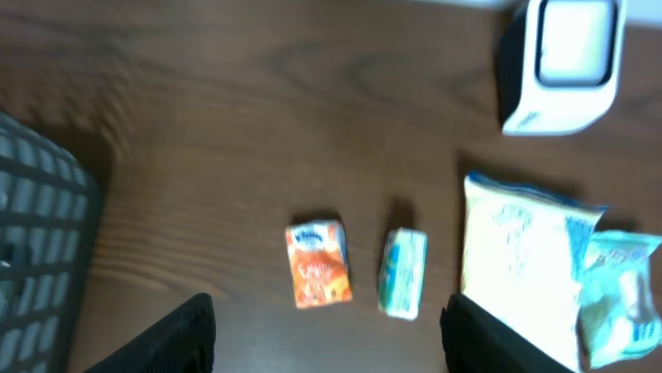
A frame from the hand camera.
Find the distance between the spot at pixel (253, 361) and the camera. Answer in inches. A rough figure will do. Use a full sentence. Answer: The spot at pixel (253, 361) is at a depth of 13 inches.
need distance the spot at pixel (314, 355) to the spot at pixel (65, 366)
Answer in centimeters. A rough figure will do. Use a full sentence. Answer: As the crow flies, the spot at pixel (314, 355) to the spot at pixel (65, 366) is 23 centimeters.
